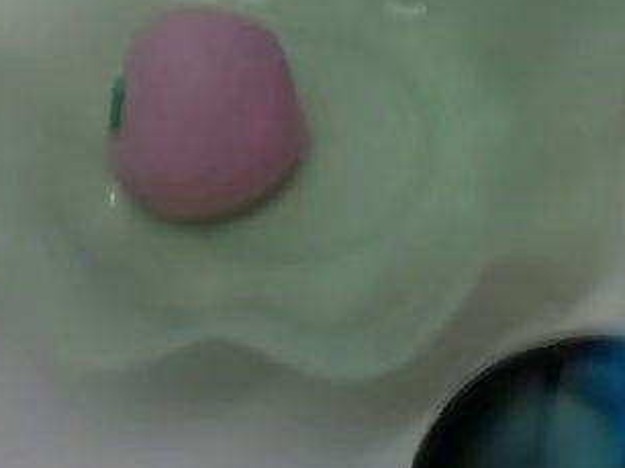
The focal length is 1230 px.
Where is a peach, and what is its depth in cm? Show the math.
Position in the image: (205, 115)
Endpoints: (210, 11), (210, 223)
Size in pixels = 223 − 11 = 212 px
Actual size ≈ 6.4 cm
Distance from the camera = focal length × actual size ÷ size in pixels = 1230 × 6.4 ÷ 212 = 37.1 cm
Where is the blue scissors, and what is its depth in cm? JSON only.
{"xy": [613, 419], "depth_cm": 26.5}
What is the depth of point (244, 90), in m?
0.362
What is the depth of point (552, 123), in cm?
38.2
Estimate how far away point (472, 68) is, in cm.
41.9
